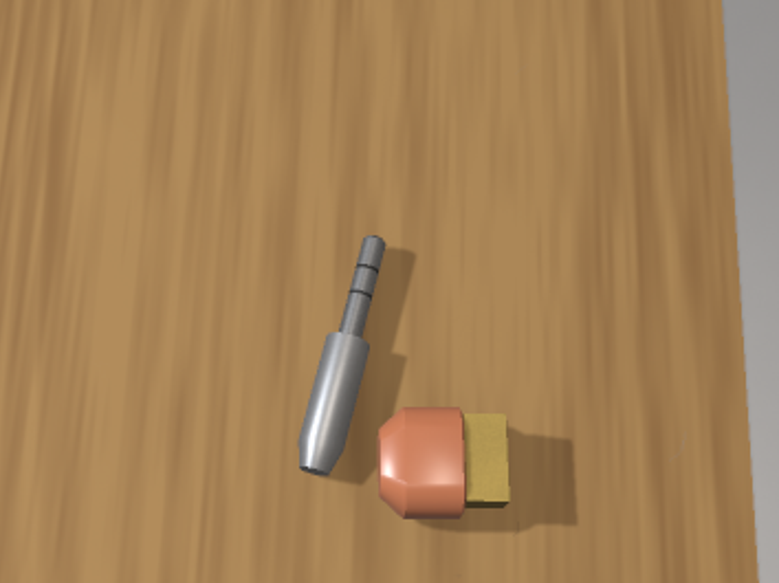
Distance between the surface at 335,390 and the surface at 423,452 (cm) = 2.8
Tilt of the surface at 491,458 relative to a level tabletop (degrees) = 0
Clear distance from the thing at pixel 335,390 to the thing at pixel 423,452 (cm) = 0.7
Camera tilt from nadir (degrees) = 20
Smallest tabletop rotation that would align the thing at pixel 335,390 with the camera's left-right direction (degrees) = 77
